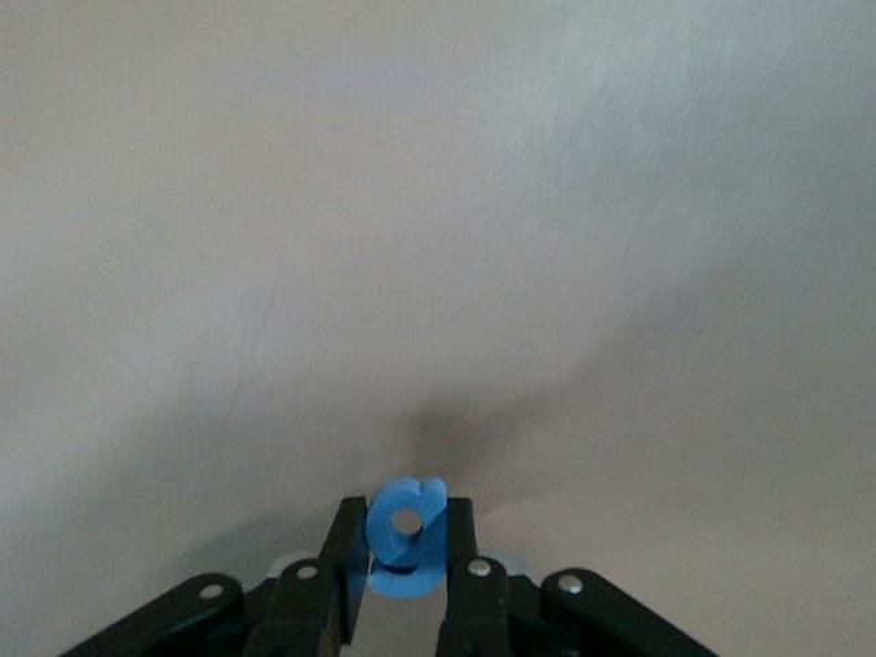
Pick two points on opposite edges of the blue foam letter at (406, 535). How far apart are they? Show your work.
Actual size ≈ 3.2 cm
Edges: (406, 478), (406, 597)
Apparent size = 597 - 478 = 119 px
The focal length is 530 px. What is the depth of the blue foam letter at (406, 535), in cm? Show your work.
Depth = focal length * actual size / apparent size = 530 * 3.2 / 119 = 14.3 cm
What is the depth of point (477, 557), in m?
0.121
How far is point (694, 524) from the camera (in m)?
0.190
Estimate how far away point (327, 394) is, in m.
0.192
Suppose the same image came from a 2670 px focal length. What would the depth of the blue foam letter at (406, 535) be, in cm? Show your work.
Depth = focal length * actual size / apparent size = 2670 * 3.2 / 119 = 71.8 cm
